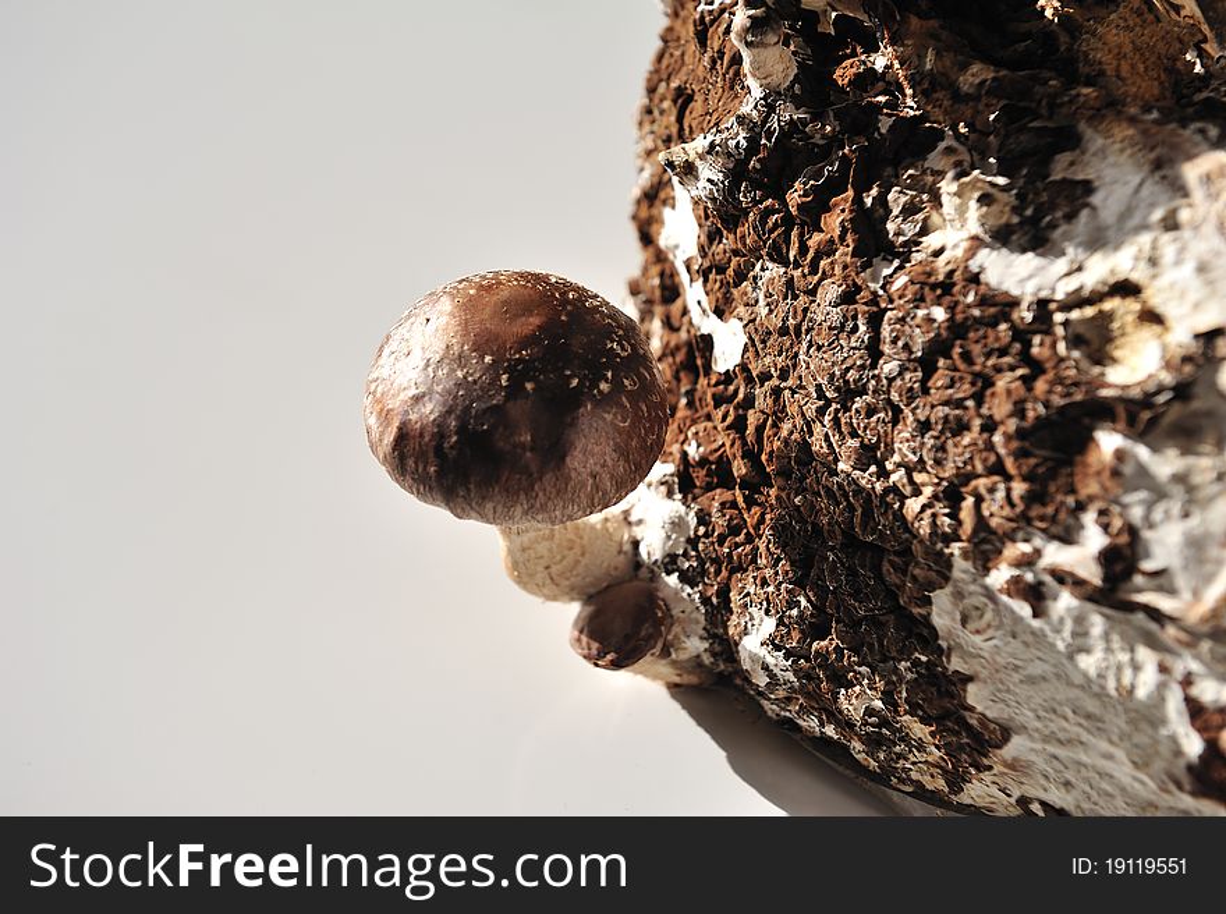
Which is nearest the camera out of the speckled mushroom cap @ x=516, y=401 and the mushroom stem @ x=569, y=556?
That would be the speckled mushroom cap.
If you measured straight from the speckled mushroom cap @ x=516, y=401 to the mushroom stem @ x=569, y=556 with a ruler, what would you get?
Roughly 1.8 inches.
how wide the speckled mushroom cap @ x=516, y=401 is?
Just about 1.5 inches.
